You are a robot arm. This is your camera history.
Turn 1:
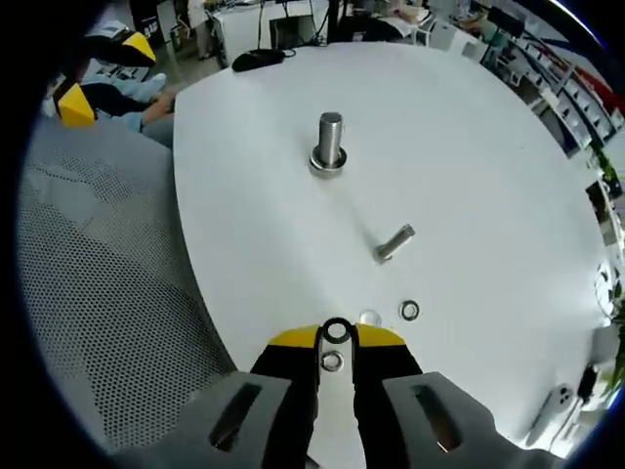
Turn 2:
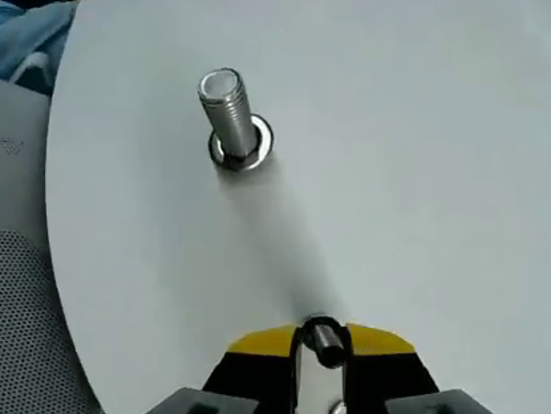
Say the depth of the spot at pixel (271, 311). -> 5.7 in
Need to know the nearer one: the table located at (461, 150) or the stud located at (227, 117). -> The stud
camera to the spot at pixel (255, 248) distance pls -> 6.1 in
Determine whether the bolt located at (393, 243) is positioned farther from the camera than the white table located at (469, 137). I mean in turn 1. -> No
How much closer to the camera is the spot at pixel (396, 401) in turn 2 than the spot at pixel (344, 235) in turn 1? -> 5.4 in
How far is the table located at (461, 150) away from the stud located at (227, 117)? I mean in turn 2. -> 6.1 in
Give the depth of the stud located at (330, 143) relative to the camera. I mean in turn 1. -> 6.7 in
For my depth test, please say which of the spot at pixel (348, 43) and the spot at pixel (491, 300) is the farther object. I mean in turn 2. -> The spot at pixel (348, 43)
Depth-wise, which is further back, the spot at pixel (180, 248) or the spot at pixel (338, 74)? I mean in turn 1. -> The spot at pixel (338, 74)
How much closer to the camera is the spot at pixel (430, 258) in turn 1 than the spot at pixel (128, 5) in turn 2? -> 1.9 in
